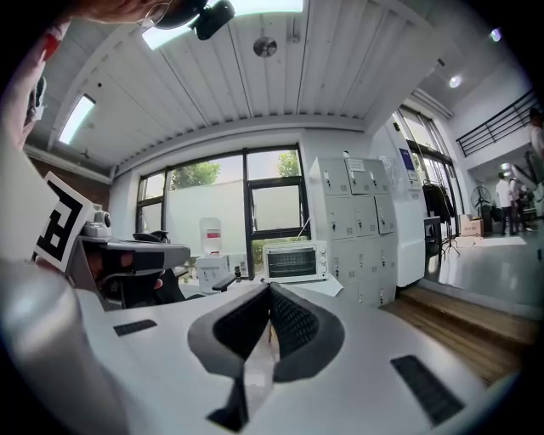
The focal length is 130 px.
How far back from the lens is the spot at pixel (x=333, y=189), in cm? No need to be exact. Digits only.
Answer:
123
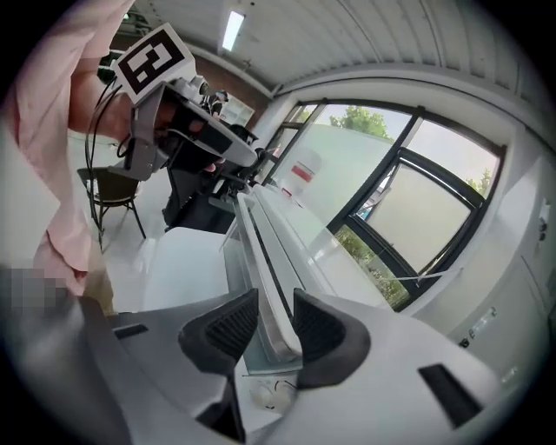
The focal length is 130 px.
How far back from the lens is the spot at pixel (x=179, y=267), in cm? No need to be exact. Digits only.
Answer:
30
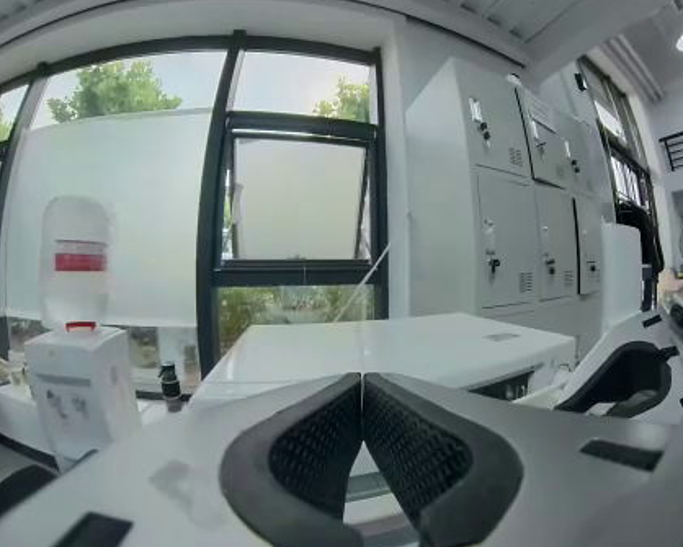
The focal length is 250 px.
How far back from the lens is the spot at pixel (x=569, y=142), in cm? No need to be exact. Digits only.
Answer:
79
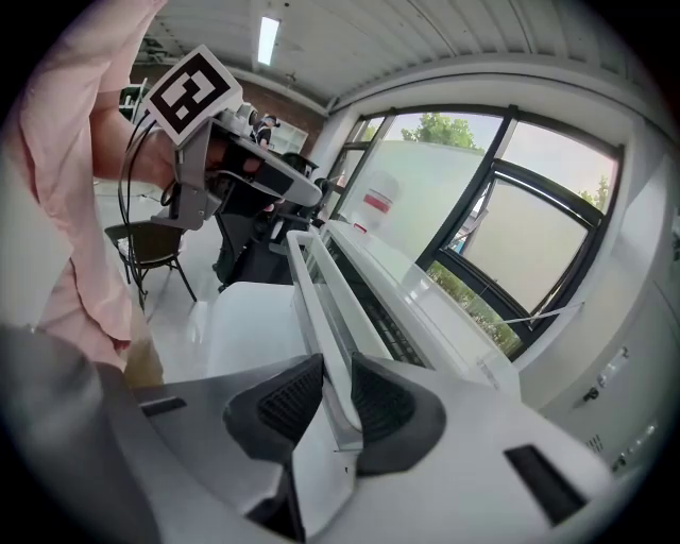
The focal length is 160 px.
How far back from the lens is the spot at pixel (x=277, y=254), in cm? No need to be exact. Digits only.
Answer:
65
